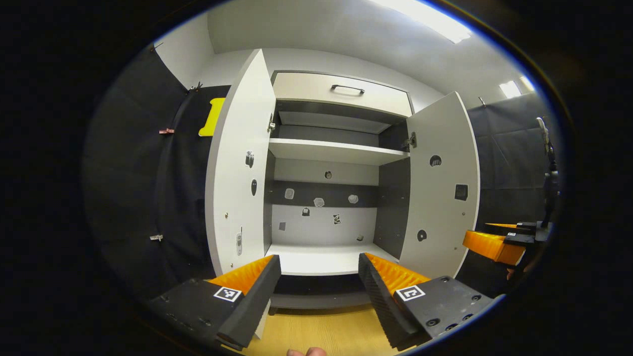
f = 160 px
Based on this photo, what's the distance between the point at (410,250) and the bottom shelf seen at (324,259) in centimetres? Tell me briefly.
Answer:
roughly 34.3 centimetres
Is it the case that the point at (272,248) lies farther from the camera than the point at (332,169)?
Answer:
No
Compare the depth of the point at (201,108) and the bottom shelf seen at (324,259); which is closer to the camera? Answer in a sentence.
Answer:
It looks like the bottom shelf seen at (324,259) is nearer.
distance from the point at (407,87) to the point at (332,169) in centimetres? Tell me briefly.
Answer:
Roughly 132.9 centimetres.
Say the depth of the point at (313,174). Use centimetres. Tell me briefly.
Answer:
Around 77.3 centimetres.
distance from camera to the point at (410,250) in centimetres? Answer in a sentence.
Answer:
The point at (410,250) sits about 42.8 centimetres away.
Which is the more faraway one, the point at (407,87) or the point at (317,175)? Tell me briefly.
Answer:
the point at (407,87)
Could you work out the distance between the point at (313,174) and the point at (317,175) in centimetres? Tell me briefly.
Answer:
Approximately 1.8 centimetres.
